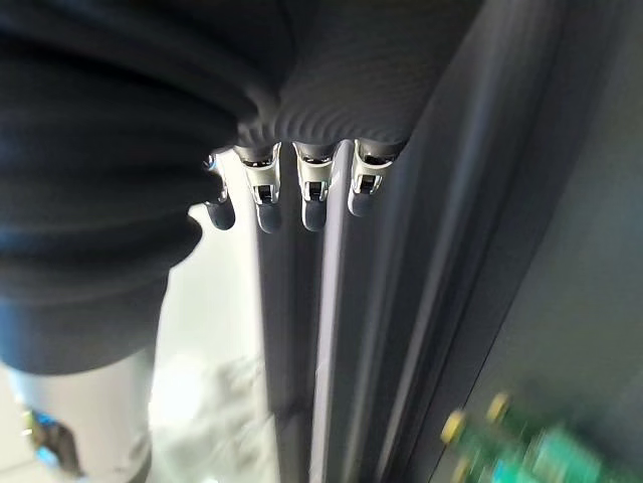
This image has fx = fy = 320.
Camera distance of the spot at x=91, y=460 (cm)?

~7.4 cm

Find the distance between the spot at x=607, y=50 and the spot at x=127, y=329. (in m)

~0.399 m

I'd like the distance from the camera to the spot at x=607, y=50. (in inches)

~10.3 in

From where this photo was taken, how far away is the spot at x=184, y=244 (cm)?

~6.8 cm

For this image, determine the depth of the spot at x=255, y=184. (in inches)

~6.9 in

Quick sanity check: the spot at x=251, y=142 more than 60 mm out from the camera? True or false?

true

